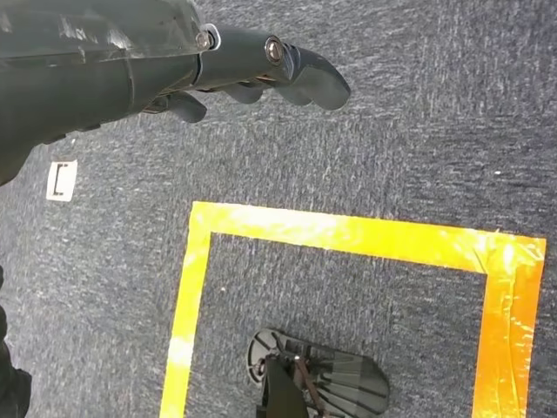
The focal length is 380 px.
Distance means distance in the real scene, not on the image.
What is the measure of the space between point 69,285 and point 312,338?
28.41 inches

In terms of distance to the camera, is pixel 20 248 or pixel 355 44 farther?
pixel 20 248

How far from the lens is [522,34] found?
0.607 m

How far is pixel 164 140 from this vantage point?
90.0 centimetres

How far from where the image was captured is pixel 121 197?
3.101ft

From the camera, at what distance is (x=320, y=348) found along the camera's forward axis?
2.136 feet

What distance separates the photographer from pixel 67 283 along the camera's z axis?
99.9 centimetres

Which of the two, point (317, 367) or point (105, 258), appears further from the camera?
point (105, 258)

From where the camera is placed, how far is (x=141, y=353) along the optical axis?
0.845 meters

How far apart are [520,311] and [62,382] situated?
106.3 cm

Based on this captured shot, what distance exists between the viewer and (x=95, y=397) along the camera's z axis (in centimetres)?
89.7

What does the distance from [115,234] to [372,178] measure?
653 millimetres

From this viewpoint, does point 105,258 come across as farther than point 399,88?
Yes

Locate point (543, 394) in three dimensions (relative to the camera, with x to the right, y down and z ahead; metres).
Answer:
(0.354, 0.249, 0.527)

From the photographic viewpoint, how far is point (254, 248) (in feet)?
2.439

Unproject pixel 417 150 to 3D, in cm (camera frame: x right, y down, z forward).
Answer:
(22.9, -9.8, 64.4)

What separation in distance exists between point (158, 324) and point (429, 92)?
72.1cm

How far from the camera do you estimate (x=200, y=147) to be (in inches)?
33.33

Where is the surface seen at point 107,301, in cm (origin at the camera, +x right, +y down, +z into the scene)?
(-43.6, 23.7, 91.8)

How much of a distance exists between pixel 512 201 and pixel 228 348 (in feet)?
1.820

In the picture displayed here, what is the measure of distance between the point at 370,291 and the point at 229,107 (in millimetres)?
483

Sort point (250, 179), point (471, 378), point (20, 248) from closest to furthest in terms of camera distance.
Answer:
point (471, 378)
point (250, 179)
point (20, 248)

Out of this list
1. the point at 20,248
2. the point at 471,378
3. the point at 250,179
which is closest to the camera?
the point at 471,378
